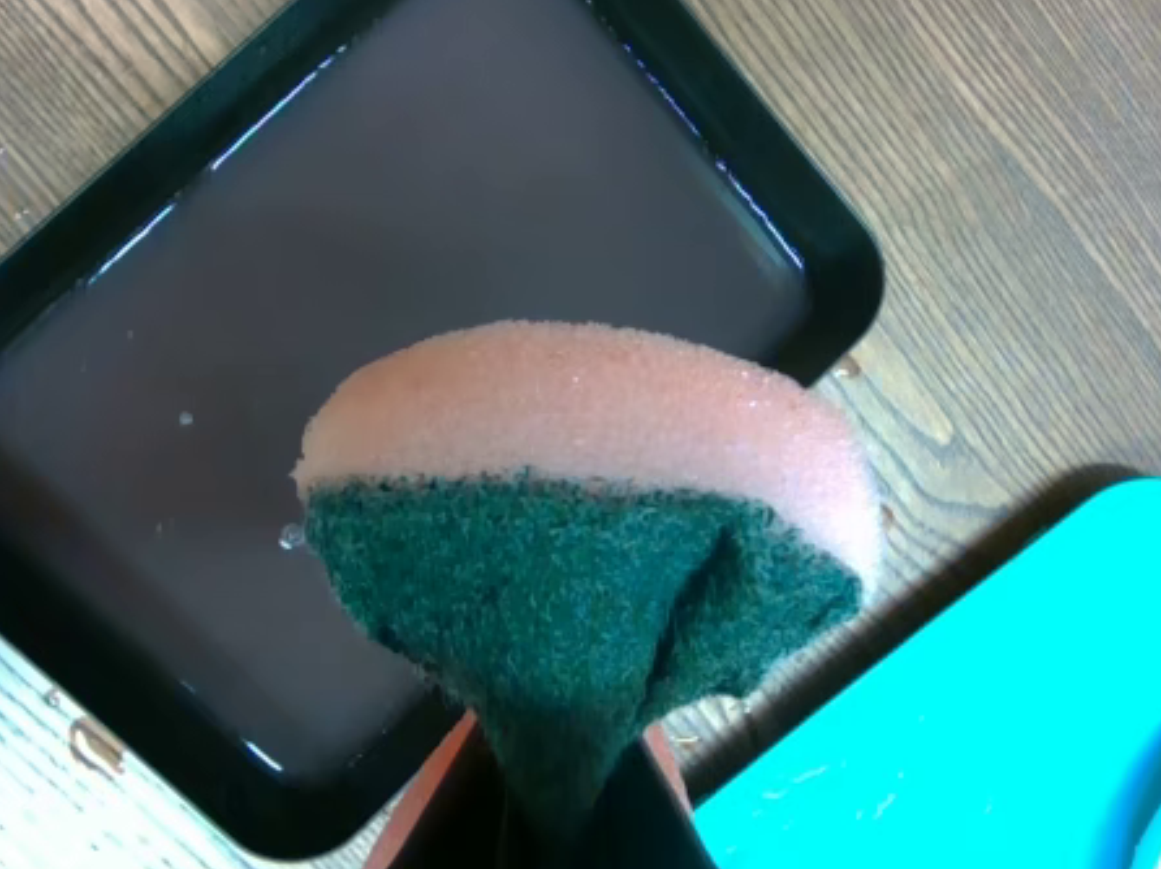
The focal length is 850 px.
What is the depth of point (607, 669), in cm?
6.9
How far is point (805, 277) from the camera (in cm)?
30.4
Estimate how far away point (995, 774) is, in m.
0.34
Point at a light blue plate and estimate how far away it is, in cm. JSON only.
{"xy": [956, 794], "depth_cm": 33.4}
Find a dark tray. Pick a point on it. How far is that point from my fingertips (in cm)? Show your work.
Where the fingertips would meet: at (544, 747), depth ≈ 9.5 cm
Dark tray: at (9, 461), depth ≈ 26.3 cm
Ahead = object depth − fingertip depth = 26.3 − 9.5 = 16.8 cm
Right of the fingertips ≈ -17.0 cm
Down from the fingertips ≈ -2.9 cm
Straight-line distance = √(ahead² + right² + down²) = √(16.8² + (-17.0)² + (-2.9)²) = 24.1 cm
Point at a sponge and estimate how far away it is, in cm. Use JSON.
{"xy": [587, 493], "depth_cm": 6.4}
